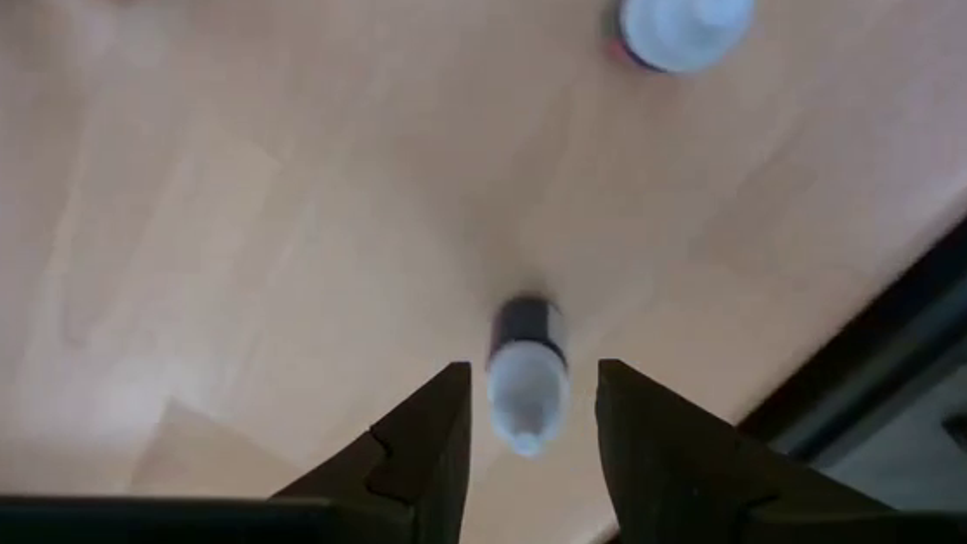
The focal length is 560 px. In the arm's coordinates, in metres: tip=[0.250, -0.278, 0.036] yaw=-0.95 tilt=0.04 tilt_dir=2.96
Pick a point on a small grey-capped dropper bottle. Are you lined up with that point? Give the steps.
Small grey-capped dropper bottle: at (525, 368)
Going straight down, the gripper lands at: (512, 346)
Error right in the picture ≈ 0.003 m
Error up in the picture ≈ -0.003 m
Picture right, in the arm's axes = (cos(yaw), sin(yaw)) = (cos(-0.95), sin(-0.95)) = (0.582, -0.813)
Picture up, in the arm's axes = (-sin(yaw), cos(yaw)) = (0.813, 0.582)
Move = error right * picture right + error up * picture up = 0.003 * (0.582, -0.813) + (-0.003) * (0.813, 0.582) = (-0.001, -0.004) m
Goal = tip + move = (0.250, -0.278) + (-0.001, -0.004) = (0.249, -0.282) m
Distance to move = sqrt((-0.001)^2 + (-0.004)^2) = 0.004 m
Lined up (within 0.02 m)? 0.004 < 0.02, so yes
